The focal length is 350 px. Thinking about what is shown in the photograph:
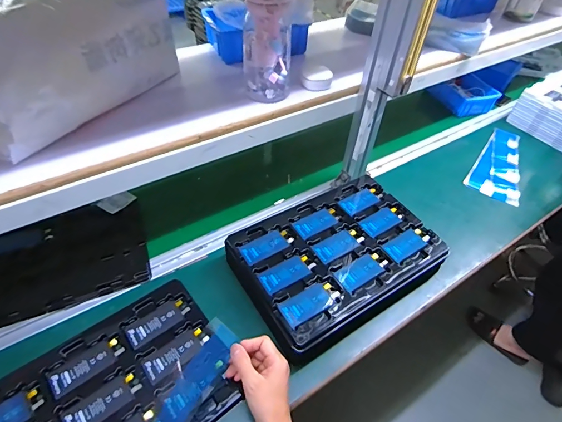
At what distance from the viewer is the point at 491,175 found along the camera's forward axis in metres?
0.829

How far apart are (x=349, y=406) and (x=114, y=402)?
0.826 m

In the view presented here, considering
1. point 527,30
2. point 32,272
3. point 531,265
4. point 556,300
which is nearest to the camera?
point 32,272

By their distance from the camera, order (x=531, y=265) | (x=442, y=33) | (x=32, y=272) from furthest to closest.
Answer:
1. (x=531, y=265)
2. (x=442, y=33)
3. (x=32, y=272)

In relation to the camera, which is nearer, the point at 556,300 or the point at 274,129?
the point at 274,129

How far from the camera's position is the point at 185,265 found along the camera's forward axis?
0.637 metres

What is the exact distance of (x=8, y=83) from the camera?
0.414 meters

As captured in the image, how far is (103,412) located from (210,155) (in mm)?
386

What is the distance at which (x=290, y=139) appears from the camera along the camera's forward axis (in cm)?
108.9

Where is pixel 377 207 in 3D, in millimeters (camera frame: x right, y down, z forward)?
(188, -6, 674)

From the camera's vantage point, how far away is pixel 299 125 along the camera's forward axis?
2.073 ft

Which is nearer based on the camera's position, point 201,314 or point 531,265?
point 201,314

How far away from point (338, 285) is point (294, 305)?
7.9 centimetres

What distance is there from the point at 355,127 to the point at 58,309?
2.000ft

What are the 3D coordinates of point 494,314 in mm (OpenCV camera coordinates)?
(853, 411, 1370)

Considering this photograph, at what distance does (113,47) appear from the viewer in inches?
20.42

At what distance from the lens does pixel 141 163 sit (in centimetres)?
50.9

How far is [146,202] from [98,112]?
0.764 feet

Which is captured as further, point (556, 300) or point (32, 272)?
point (556, 300)

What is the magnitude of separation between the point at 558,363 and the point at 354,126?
3.743 feet

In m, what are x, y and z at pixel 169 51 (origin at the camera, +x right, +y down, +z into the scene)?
(-0.197, -0.284, 0.626)

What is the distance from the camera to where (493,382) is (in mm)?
1222

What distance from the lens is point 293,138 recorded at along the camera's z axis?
1090 millimetres
